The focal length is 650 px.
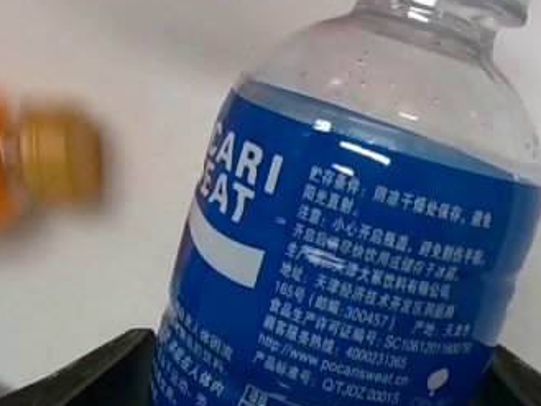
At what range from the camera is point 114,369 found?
0.397 ft

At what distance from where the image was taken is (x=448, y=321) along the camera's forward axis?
0.317 ft

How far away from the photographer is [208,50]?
273mm

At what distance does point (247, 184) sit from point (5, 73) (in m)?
0.238

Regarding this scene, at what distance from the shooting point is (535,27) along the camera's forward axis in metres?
0.234

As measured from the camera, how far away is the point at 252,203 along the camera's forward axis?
0.321 feet

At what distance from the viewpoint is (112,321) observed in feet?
0.945

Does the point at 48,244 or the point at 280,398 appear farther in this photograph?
the point at 48,244

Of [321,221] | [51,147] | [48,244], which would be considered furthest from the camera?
[48,244]

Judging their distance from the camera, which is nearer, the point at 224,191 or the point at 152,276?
the point at 224,191

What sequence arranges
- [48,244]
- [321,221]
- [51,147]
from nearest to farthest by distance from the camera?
[321,221]
[51,147]
[48,244]

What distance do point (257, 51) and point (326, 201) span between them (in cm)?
18.5

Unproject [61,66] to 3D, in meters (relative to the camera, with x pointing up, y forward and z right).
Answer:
(0.057, 0.294, -0.088)

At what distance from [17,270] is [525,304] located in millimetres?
222

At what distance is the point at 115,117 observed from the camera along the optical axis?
0.286 meters

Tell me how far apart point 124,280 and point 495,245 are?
215 mm

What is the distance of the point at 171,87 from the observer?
27.8 centimetres

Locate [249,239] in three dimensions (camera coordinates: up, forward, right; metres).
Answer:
(-0.006, 0.098, -0.003)

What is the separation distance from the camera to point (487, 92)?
10.7 cm

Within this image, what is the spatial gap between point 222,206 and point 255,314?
0.71 inches

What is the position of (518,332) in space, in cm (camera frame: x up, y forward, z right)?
(-5.0, 23.6, 9.6)

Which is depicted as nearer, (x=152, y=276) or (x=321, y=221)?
(x=321, y=221)

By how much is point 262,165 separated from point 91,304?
0.707 feet
